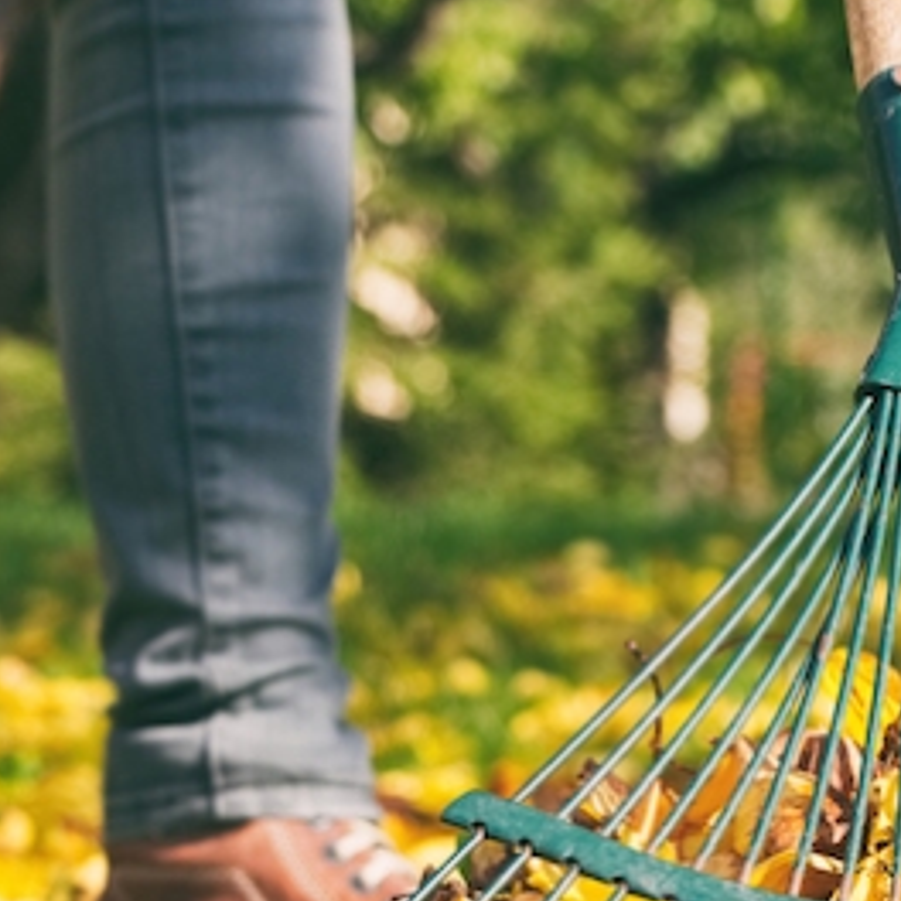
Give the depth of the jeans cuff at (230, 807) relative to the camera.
Around 4.4 feet
